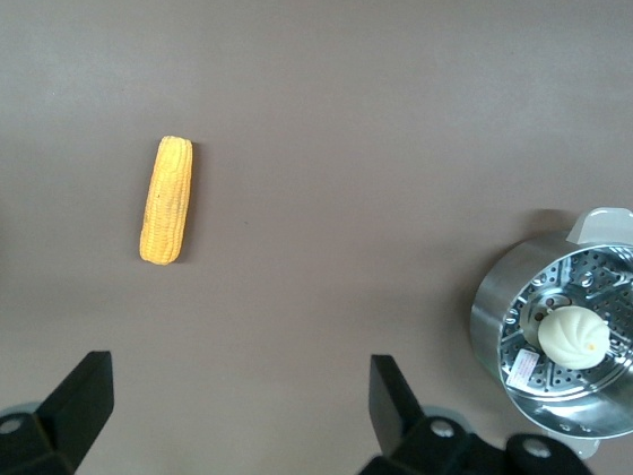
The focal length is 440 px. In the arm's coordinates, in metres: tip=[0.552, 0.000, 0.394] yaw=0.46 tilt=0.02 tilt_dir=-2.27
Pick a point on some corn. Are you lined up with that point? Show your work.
Corn: pixel (166, 204)
Where the gripper would land: (268, 213)
Error right in the picture ≈ -0.116 m
Error up in the picture ≈ 0.020 m
Picture right, in the arm's axes = (cos(yaw), sin(yaw)) = (cos(0.46), sin(0.46)) = (0.896, 0.444)
Picture up, in the arm's axes = (-sin(yaw), cos(yaw)) = (-0.444, 0.896)
Move = error right × picture right + error up × picture up = -0.116 × (0.896, 0.444) + 0.020 × (-0.444, 0.896) = (-0.113, -0.034) m
Goal = tip + move = (0.552, 0.000) + (-0.113, -0.034) = (0.439, -0.034) m
Distance to move = √((-0.113)² + (-0.034)²) = 0.118 m
Lined up (within 0.02 m)? 0.118 ≥ 0.02, so no
